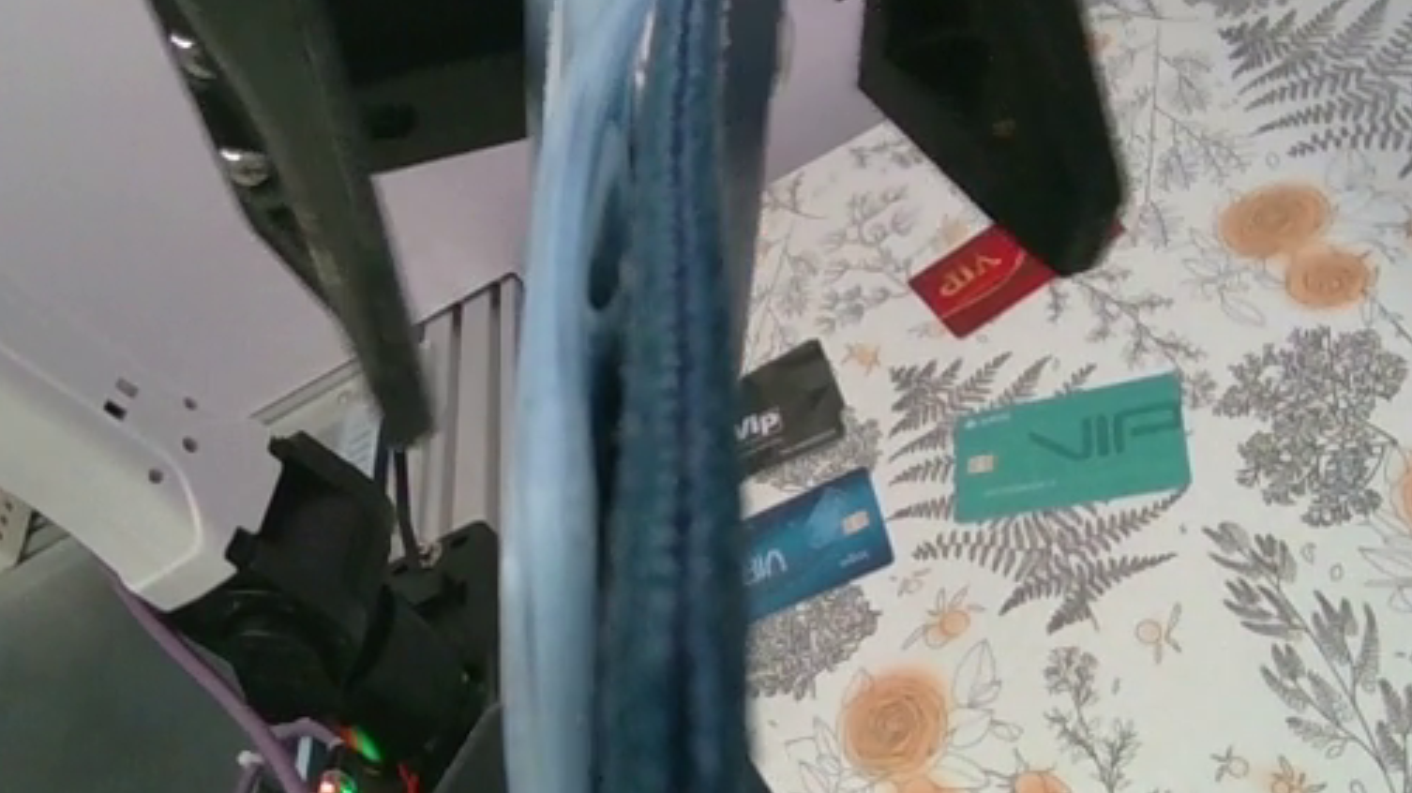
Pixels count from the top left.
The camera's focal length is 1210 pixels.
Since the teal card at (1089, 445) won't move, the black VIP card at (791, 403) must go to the right in the image to meet it.
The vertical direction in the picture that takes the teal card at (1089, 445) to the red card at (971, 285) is up.
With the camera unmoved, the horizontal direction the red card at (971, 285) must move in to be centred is left.
